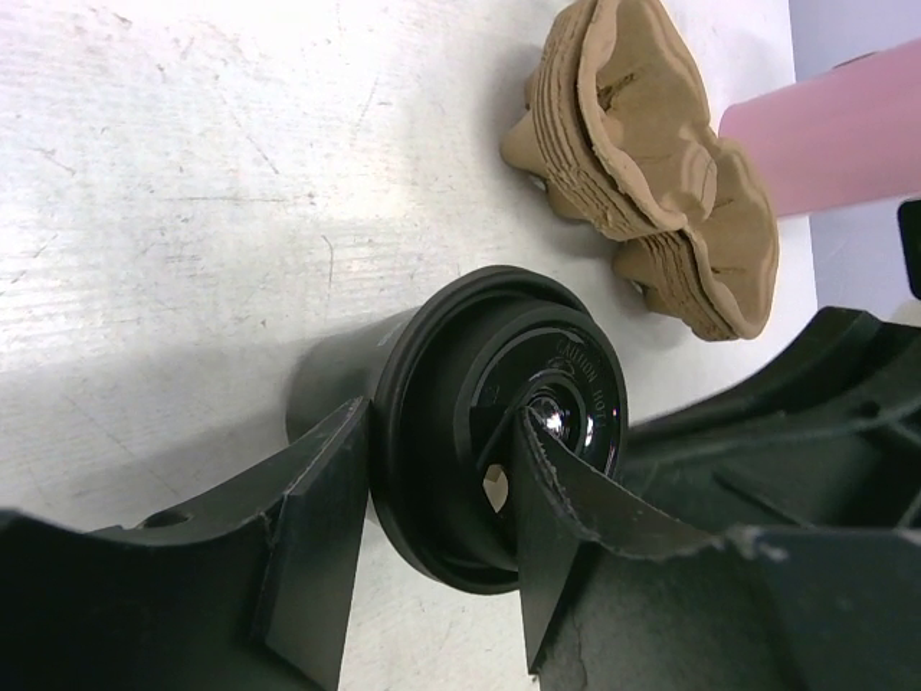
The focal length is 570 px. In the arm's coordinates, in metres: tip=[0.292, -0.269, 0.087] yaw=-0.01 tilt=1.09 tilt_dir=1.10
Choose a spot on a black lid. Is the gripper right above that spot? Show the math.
Black lid: at (497, 418)
Spot straight below the gripper: (438, 417)
Error right in the picture ≈ 0.005 m
Error up in the picture ≈ 0.001 m
Picture right, in the arm's axes = (cos(yaw), sin(yaw)) = (cos(-0.01), sin(-0.01)) = (1.000, -0.010)
Picture up, in the arm's axes = (-sin(yaw), cos(yaw)) = (0.010, 1.000)
Move = error right · picture right + error up · picture up = 0.005 · (1.000, -0.010) + 0.001 · (0.010, 1.000) = (0.005, 0.001) m
Goal = tip + move = (0.292, -0.269) + (0.005, 0.001) = (0.297, -0.268) m
Distance to move = √(0.005² + 0.001²) = 0.005 m
Lined up (within 0.02 m)? 0.005 < 0.02, so yes
